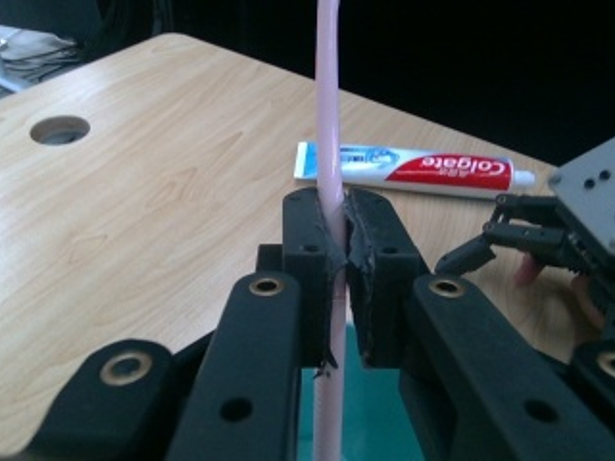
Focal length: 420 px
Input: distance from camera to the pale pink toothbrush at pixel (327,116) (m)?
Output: About 0.110 m
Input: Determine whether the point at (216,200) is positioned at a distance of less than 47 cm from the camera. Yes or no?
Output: Yes
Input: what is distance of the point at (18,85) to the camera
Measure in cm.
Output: About 149.2 cm
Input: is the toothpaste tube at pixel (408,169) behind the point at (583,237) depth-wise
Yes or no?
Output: Yes
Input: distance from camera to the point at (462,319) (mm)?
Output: About 68 mm
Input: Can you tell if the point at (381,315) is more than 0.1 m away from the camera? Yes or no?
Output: No
